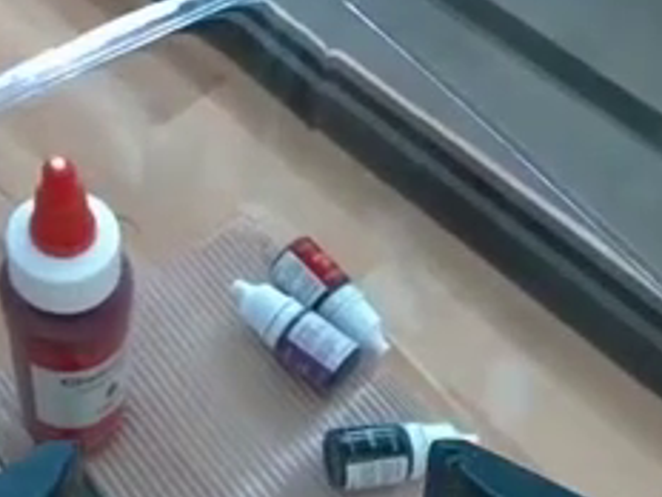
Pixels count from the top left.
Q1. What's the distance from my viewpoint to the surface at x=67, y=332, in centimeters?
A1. 22.0

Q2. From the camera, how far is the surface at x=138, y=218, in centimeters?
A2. 34.1

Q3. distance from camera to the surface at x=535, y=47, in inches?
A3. 68.1

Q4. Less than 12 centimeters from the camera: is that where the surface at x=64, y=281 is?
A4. No

